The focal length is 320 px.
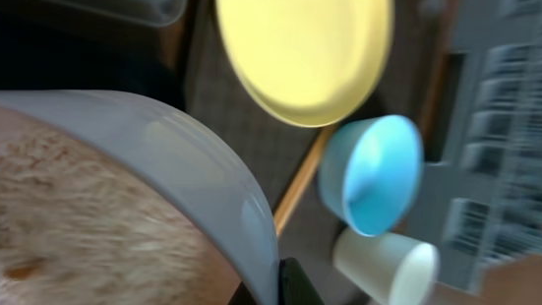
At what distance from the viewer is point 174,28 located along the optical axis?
0.21m

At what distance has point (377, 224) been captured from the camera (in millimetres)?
330

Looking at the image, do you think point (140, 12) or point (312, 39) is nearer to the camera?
point (140, 12)

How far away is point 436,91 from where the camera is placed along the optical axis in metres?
0.43

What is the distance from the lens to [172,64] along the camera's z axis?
0.22 metres

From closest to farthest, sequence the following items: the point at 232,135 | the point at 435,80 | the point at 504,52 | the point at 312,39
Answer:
the point at 232,135 < the point at 312,39 < the point at 504,52 < the point at 435,80

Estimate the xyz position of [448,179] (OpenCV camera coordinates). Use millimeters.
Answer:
(227, 35, 407)

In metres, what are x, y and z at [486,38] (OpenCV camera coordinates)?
(0.265, -0.140, 0.392)

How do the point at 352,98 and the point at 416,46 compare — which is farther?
the point at 416,46

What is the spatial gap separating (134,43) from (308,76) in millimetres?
151

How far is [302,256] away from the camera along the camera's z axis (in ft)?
1.09

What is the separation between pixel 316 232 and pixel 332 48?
0.19 m

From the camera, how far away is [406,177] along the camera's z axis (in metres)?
0.34

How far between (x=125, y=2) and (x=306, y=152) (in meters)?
0.19

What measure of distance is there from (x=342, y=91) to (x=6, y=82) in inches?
10.08

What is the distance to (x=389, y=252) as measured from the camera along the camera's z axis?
0.31 m

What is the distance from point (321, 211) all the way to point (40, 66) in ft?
0.87

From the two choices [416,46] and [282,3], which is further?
[416,46]

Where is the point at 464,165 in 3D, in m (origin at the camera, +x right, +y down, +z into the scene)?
(0.242, 0.017, 0.395)

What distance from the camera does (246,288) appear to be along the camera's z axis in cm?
6.9

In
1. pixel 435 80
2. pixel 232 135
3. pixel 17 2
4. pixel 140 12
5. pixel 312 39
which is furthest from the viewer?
pixel 435 80

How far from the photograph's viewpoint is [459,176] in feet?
1.30

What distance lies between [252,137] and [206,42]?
8.2 cm
